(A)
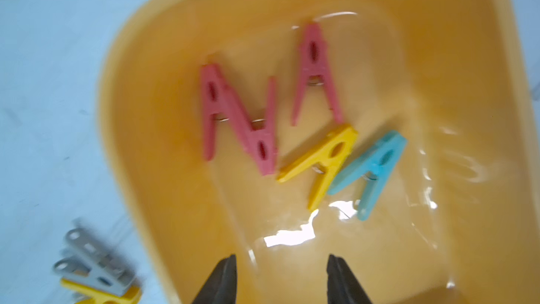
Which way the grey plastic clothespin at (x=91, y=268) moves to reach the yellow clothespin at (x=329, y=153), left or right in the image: right.
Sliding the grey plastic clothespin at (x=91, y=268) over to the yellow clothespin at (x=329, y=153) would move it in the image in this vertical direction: up.
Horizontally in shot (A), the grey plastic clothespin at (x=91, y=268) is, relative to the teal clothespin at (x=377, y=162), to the left.
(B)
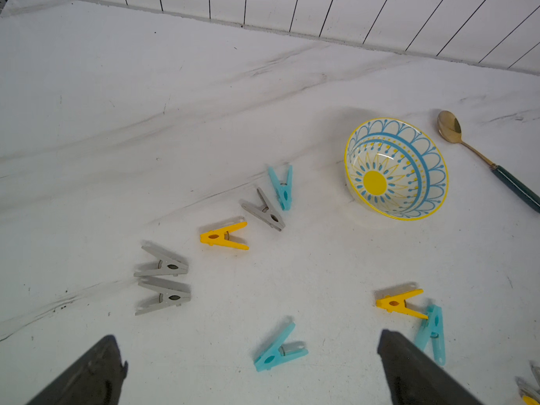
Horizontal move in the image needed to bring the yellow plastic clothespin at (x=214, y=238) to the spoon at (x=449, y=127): right.
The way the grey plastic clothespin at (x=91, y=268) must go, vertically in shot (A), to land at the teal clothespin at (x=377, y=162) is up.
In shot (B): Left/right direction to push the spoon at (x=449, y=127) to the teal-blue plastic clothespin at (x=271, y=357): left.
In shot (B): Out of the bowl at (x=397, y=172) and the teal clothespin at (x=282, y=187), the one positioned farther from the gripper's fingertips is the bowl.
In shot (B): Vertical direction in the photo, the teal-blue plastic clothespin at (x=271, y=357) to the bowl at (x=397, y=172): up.
